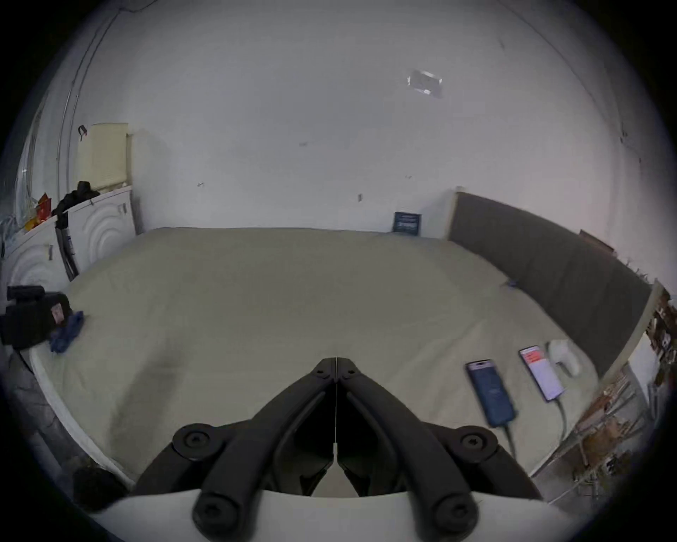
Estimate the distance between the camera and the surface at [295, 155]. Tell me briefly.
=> The surface at [295, 155] sits about 966 mm away.
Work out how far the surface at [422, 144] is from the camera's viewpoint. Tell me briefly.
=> 961 mm from the camera.
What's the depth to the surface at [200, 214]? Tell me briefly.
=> The depth is 1061 mm.
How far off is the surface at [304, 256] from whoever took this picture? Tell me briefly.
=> About 733 mm from the camera.
